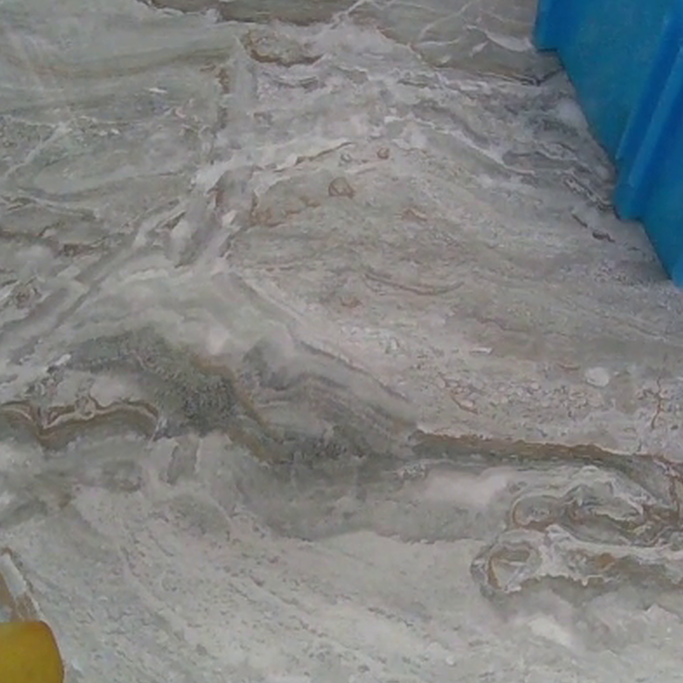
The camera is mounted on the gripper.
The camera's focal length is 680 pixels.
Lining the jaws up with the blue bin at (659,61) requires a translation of 0.107 meters to the right and 0.078 meters up.
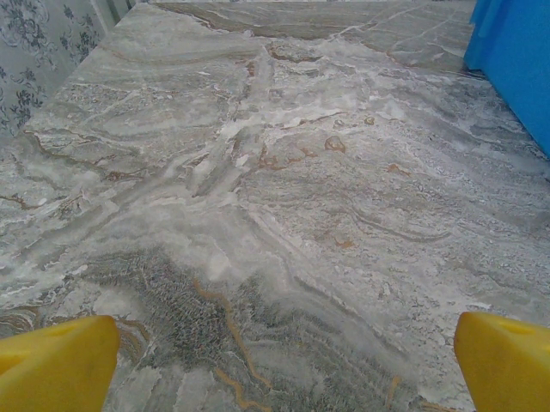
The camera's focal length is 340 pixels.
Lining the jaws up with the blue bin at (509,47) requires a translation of 0.148 meters to the right and 0.072 meters up.
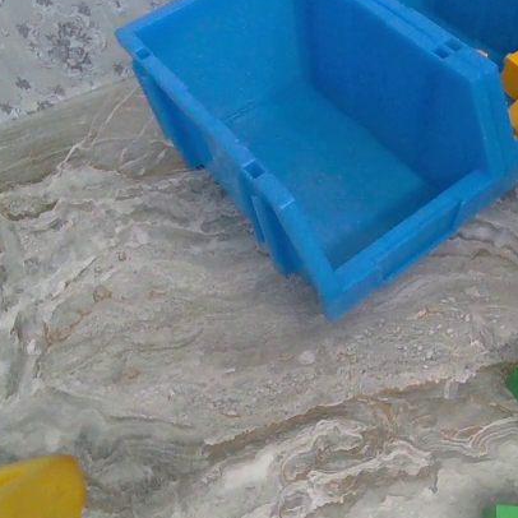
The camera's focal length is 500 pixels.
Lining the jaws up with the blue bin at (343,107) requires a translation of 0.012 meters to the right and 0.031 meters up.
